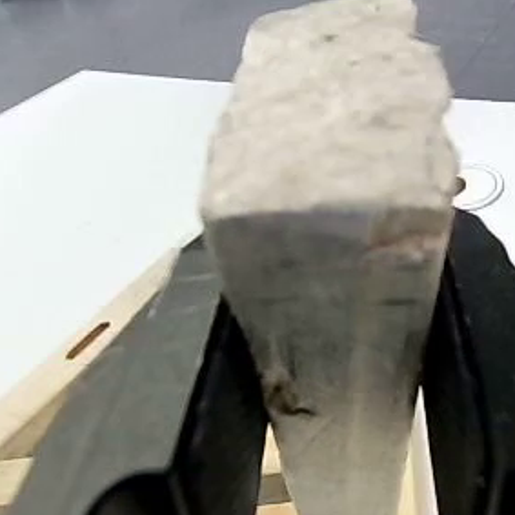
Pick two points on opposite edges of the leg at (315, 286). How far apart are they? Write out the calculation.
Actual span ≈ 2.5 cm
Endpoints: (216, 268), (431, 308)
Span in pixels = √((431 - 216)² + (308 - 268)²) = 219 px
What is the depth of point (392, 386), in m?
0.072
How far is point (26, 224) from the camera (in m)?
0.488
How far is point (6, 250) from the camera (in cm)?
46.5
